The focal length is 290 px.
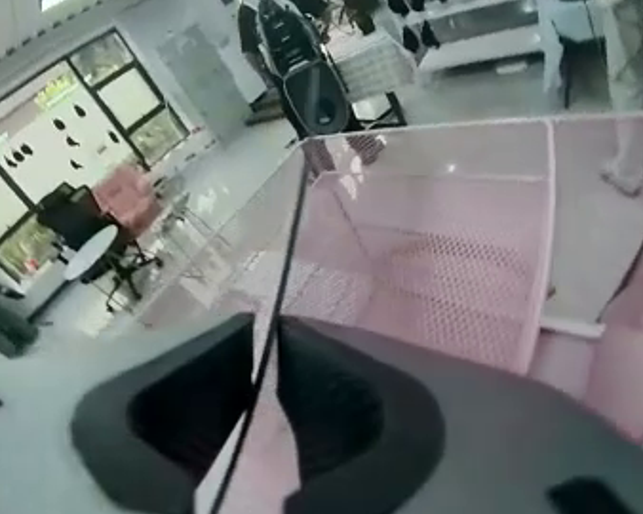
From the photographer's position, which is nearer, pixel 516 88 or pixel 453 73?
pixel 516 88

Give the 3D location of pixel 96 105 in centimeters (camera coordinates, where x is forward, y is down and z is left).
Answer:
(299.2, -205.7, 327.1)

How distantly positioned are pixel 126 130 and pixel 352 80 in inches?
143.04

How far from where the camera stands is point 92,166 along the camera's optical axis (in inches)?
126.97

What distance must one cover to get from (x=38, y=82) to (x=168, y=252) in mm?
3178

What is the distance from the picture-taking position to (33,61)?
199.7 centimetres

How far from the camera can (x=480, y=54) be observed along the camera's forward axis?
79.89 inches

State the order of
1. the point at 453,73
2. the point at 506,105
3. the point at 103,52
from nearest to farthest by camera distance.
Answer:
the point at 506,105, the point at 453,73, the point at 103,52

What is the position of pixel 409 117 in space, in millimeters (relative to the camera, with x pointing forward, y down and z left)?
(2252, -1146, -794)

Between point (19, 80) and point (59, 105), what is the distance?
2.218 feet

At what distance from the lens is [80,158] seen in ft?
10.109

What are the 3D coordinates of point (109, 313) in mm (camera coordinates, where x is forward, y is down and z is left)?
(2273, 618, 1889)

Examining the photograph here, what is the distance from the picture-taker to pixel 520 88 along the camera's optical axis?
1.827 m

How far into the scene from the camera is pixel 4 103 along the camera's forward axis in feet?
6.596

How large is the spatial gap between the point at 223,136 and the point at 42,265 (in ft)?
10.916

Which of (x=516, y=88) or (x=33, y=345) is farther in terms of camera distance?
(x=33, y=345)

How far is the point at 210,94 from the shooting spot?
138.96 inches

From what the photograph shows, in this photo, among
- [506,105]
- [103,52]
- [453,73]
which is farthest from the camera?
[103,52]

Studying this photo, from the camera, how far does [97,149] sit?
3.221 metres

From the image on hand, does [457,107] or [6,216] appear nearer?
[457,107]

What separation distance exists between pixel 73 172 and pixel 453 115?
4.687 metres

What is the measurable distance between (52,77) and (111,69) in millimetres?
900

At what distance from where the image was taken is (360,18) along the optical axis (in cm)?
185.0
